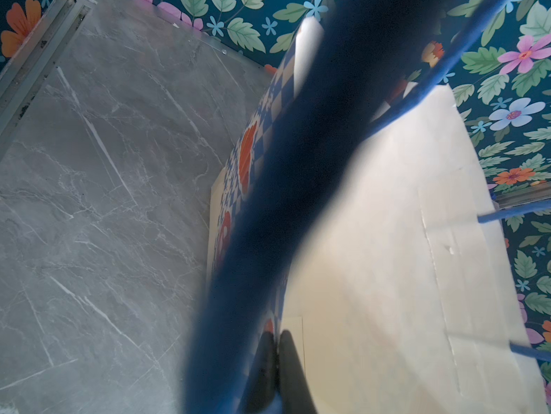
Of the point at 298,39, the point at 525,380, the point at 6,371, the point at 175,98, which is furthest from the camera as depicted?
the point at 175,98

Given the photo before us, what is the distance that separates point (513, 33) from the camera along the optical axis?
382 millimetres

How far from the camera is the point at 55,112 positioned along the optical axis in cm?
31.3

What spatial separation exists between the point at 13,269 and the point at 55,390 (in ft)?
0.42

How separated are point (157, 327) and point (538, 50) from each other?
0.72 metres

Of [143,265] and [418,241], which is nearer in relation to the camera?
[418,241]

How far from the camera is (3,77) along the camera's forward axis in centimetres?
34.2

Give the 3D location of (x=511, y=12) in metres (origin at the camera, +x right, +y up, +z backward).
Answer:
(0.363, 0.279, -0.359)

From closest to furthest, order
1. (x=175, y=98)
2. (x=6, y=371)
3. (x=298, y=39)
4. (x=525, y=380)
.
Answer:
1. (x=298, y=39)
2. (x=525, y=380)
3. (x=6, y=371)
4. (x=175, y=98)

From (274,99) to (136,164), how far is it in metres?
0.30

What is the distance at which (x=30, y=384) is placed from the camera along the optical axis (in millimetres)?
242

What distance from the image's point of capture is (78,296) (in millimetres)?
275

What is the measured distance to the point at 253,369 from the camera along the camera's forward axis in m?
0.07

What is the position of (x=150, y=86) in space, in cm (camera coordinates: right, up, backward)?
(-19.5, 17.6, -37.5)

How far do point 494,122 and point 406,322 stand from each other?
0.59m

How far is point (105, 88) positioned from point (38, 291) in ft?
0.86

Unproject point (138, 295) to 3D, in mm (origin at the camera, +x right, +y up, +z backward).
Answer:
(-171, -104, -298)

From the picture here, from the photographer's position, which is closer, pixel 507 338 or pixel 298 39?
pixel 298 39

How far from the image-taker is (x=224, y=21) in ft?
1.44

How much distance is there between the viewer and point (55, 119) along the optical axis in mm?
311

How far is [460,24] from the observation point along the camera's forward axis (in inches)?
15.05

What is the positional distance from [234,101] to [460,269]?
1.323ft
